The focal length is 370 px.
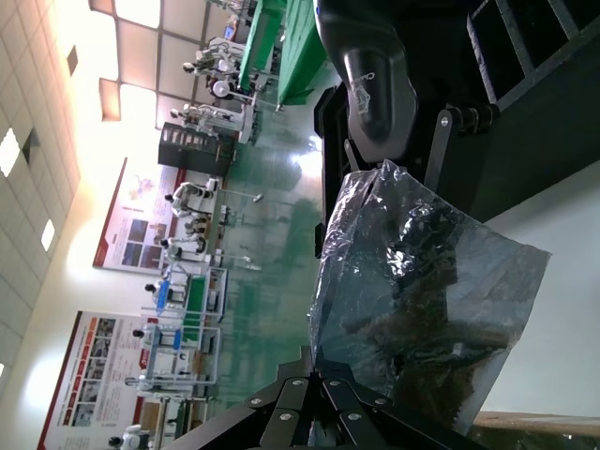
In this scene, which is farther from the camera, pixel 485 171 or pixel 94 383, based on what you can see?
pixel 94 383

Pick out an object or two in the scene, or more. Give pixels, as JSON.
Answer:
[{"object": "dark graphics card", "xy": [420, 274]}]

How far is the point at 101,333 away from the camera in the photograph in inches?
262.54

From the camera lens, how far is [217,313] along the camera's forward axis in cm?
627.0

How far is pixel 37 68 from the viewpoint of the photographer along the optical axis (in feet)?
17.690

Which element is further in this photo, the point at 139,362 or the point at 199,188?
the point at 139,362

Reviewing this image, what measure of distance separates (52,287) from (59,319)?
609 millimetres

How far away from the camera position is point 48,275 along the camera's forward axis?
6734 millimetres

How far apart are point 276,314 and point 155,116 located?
654.4 cm

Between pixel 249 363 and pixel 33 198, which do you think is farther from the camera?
pixel 33 198

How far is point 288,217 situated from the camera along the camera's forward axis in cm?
398.4

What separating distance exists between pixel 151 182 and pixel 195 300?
9.794ft

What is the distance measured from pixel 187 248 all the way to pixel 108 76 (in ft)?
13.562

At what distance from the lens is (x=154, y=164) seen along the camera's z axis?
26.077 feet

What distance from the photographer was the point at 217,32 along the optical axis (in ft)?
23.471

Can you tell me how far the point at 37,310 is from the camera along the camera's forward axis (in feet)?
21.256

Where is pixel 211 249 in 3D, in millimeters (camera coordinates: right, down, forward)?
(-1119, 345, 4791)

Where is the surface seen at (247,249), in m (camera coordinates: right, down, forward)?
(-0.771, 0.406, 5.642)
